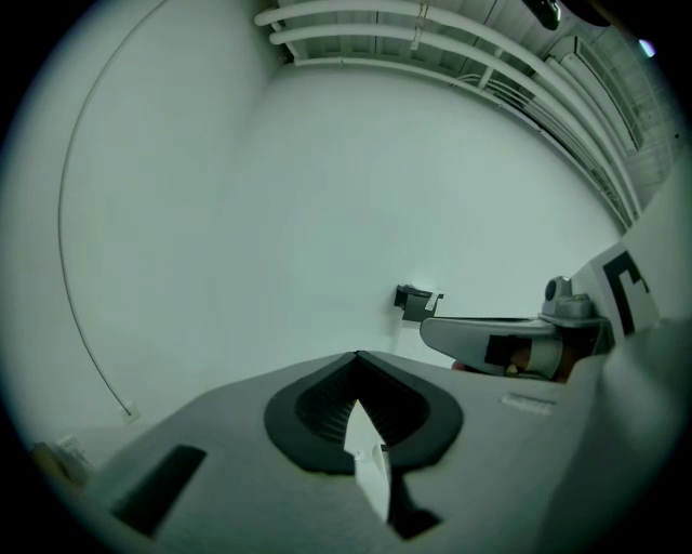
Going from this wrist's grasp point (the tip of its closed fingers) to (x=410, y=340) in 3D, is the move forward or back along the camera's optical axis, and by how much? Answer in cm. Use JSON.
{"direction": "forward", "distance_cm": 55.6}

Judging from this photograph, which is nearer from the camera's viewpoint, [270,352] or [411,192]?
[411,192]

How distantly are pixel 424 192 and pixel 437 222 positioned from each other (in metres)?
0.15

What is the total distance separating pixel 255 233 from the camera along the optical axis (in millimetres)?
727

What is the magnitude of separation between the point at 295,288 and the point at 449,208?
819 mm

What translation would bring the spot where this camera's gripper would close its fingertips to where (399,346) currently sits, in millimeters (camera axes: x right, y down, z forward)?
(217, 265, 560)

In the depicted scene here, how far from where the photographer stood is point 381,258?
70.7 cm

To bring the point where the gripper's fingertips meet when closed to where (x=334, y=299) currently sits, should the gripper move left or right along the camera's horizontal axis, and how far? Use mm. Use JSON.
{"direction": "left", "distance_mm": 71}

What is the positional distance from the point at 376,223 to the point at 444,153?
21.66 inches

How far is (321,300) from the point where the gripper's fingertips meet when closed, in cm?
63.6

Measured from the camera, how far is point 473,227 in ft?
2.21

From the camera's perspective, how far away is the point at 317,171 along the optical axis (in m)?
0.70

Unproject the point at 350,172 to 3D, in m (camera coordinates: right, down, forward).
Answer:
(0.011, -0.480, 0.691)

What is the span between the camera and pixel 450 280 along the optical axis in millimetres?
695

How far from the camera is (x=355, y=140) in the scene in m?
0.68

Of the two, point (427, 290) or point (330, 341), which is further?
point (330, 341)

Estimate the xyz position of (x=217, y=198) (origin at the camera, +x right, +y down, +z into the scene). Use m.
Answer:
(-0.733, -0.429, 0.723)

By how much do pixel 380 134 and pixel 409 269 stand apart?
701 mm

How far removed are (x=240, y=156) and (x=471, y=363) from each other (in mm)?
1186

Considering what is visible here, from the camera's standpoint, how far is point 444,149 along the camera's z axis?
0.65 metres

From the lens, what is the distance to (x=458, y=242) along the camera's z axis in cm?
68.1

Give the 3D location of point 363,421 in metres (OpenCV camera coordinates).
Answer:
(0.054, 0.517, 0.459)

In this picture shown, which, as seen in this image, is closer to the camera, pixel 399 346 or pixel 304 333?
pixel 399 346

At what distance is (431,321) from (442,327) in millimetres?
12

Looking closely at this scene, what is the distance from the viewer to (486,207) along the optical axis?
0.66m
